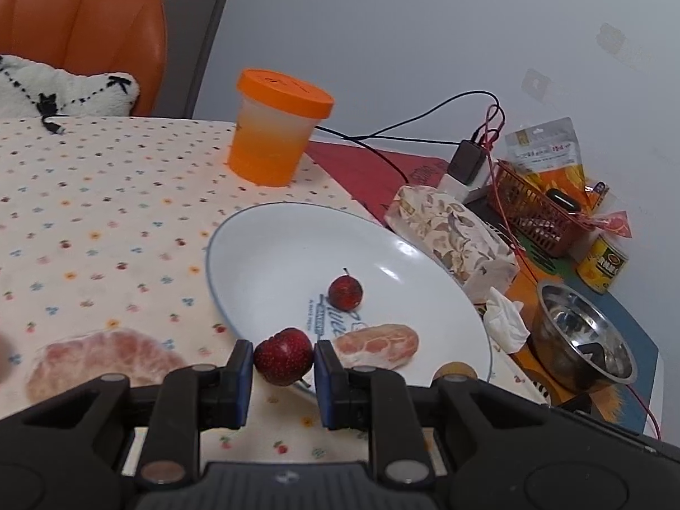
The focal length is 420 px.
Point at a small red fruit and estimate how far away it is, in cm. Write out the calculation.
Position in the image: (345, 292)
Edges: (331, 282), (358, 306)
Apparent span = √((358 − 331)² + (306 − 282)²) = 36 px
Real span ≈ 2.6 cm
Depth = focal length × real span / apparent span = 420 × 2.6 / 36 = 30.3 cm
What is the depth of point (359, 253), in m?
0.35
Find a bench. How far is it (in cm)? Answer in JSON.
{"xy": [10, 214], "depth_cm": 26.7}
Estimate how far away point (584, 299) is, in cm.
38.4
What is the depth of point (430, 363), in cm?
27.6
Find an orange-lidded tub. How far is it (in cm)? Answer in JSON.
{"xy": [276, 134], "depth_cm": 40.9}
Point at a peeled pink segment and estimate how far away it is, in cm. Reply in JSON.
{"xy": [376, 344], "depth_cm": 24.9}
